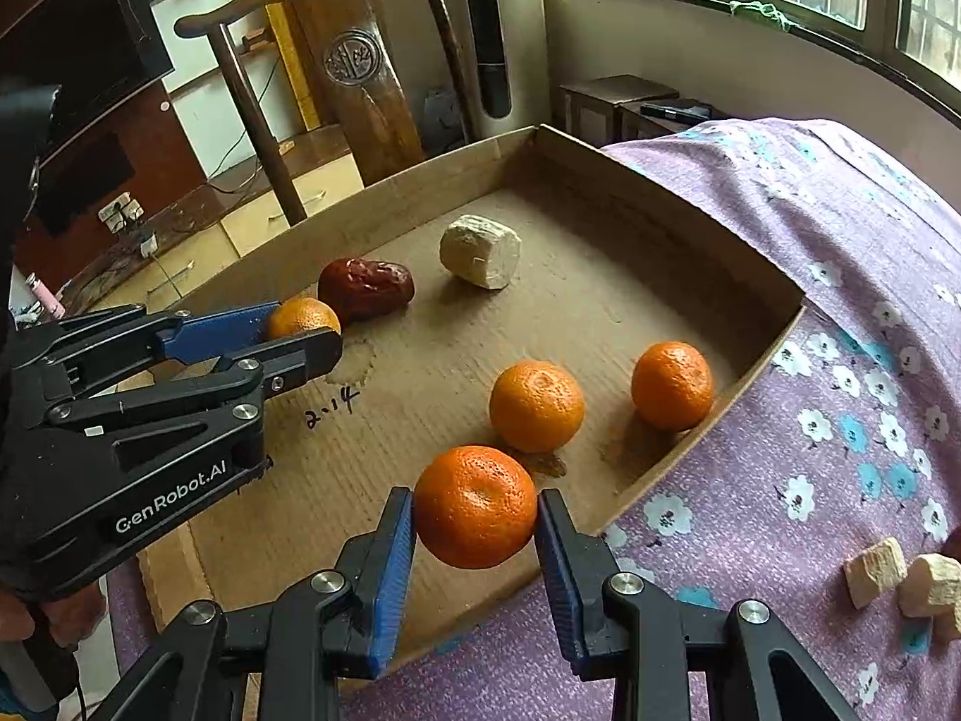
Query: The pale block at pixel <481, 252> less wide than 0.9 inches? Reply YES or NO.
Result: NO.
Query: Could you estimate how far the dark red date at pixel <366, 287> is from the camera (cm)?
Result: Approx. 19.8 centimetres.
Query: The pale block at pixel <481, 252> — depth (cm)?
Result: Approx. 19.1 centimetres.
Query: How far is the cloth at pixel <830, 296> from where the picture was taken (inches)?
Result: Approx. 8.0 inches.
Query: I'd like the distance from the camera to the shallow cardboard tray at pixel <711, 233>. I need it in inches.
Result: Approx. 7.5 inches.
